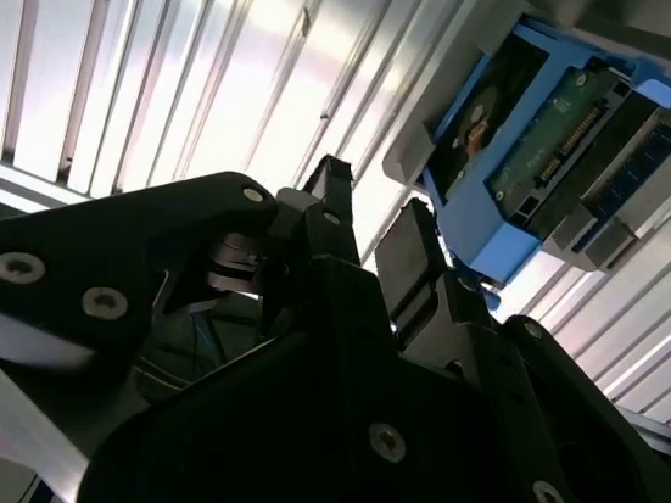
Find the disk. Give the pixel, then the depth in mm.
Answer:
(536,154), 203 mm

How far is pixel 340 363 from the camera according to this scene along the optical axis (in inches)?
2.99

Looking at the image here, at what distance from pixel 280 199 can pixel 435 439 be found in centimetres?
6.9

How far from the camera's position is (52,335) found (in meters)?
0.06

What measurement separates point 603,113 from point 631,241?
0.740 ft

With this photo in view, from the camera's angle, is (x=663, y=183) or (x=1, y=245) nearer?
(x=1, y=245)

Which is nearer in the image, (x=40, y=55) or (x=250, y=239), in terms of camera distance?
(x=250, y=239)

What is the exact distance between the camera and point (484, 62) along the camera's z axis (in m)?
0.29

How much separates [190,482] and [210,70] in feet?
1.02

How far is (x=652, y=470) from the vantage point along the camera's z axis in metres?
0.09

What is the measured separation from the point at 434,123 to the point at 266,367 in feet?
0.95

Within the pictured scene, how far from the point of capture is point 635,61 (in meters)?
0.17

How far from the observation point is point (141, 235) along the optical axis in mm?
86

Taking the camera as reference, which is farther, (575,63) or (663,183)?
(663,183)

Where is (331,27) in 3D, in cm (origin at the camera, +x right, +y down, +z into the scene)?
(-0.2, -14.5, 30.6)

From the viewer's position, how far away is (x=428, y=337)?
0.388 ft

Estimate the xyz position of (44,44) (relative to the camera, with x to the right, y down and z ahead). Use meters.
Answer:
(-0.193, -0.137, 0.313)

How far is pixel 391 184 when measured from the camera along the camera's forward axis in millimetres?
368
